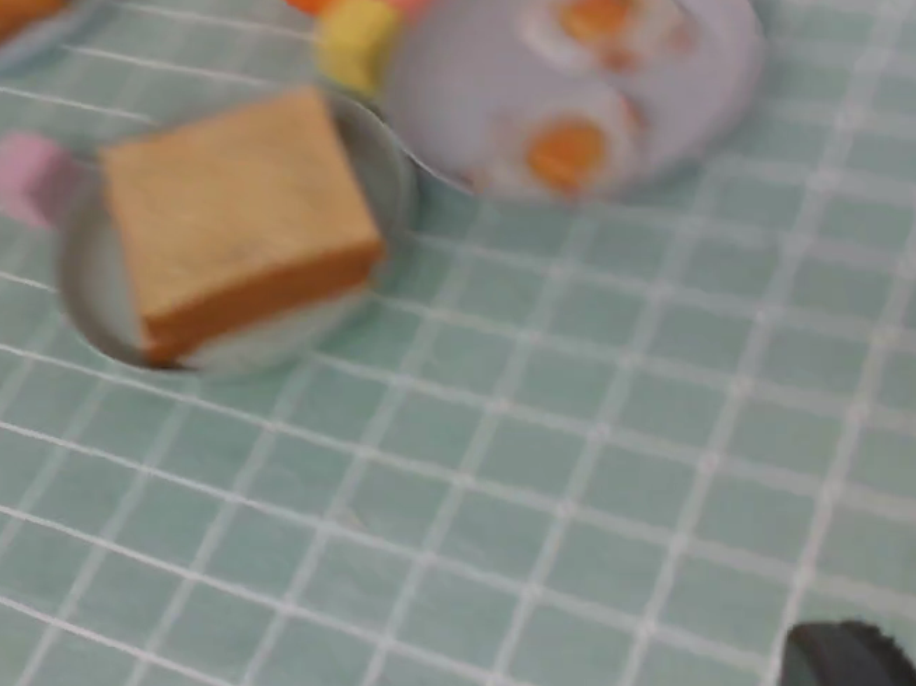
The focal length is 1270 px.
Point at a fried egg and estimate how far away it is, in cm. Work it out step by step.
Location: (563, 153)
Edges: (477, 178), (645, 128)
Size in pixels = √((645 − 477)² + (178 − 128)²) = 175 px
Actual size ≈ 8.5 cm
Depth = focal length × actual size / size in pixels = 1270 × 8.5 / 175 = 61.7 cm
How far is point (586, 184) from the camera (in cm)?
61.2
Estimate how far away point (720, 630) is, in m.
0.49
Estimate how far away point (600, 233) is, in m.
0.61
